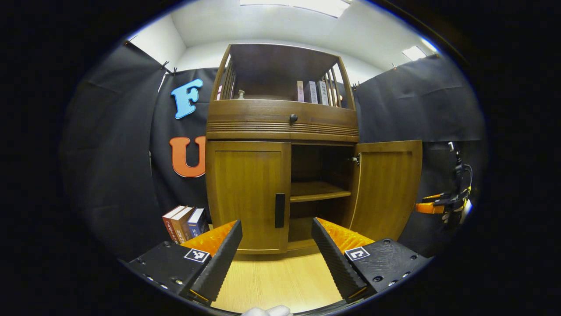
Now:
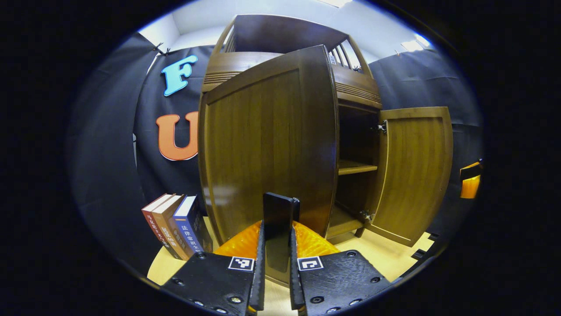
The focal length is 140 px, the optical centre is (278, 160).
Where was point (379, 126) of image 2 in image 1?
[354, 158]
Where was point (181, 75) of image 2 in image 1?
[189, 100]
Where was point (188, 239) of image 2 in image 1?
hidden
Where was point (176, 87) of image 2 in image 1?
[185, 112]
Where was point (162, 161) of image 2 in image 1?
[175, 177]
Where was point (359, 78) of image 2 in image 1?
[337, 114]
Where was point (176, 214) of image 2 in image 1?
[189, 221]
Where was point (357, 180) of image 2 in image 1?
[337, 202]
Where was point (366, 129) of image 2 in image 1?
[344, 159]
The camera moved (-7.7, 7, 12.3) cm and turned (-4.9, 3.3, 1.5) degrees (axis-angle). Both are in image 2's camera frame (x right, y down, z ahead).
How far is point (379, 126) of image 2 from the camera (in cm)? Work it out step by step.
Match in image 1: (354, 158)
Lens distortion: too large to triangulate
Estimated depth ≈ 36.0 cm
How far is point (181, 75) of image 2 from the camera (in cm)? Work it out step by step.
Match in image 1: (189, 100)
Lens distortion: too large to triangulate
Estimated depth ≈ 53.2 cm
